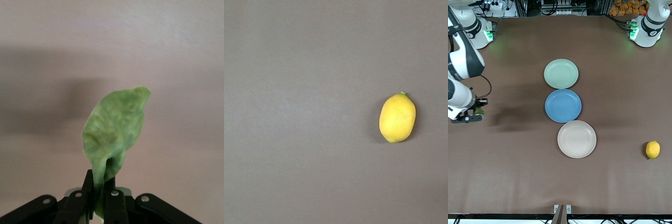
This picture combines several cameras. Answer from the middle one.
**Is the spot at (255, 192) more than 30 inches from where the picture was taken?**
No

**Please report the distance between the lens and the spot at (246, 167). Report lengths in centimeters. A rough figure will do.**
~64 centimeters

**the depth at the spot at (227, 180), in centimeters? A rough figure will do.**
~65 centimeters

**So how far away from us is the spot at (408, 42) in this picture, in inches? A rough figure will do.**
~23 inches

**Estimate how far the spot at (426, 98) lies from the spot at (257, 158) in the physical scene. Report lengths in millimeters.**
~350 millimeters

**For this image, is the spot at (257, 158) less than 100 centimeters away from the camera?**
Yes

